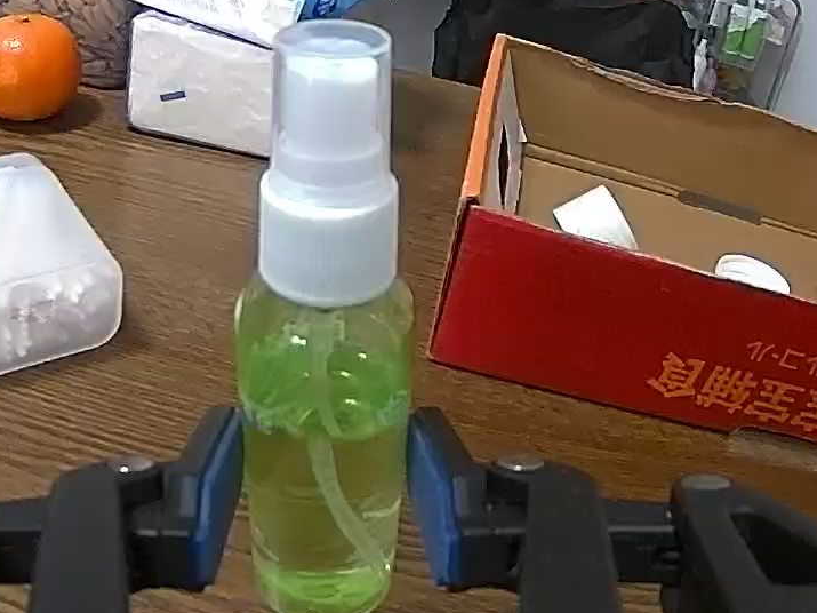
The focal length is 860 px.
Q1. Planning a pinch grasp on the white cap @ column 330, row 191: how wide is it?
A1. 1.7 cm

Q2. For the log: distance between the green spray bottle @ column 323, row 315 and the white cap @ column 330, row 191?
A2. 2.0 cm

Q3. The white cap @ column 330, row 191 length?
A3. 4.3 cm

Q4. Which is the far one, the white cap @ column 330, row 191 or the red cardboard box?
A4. the red cardboard box

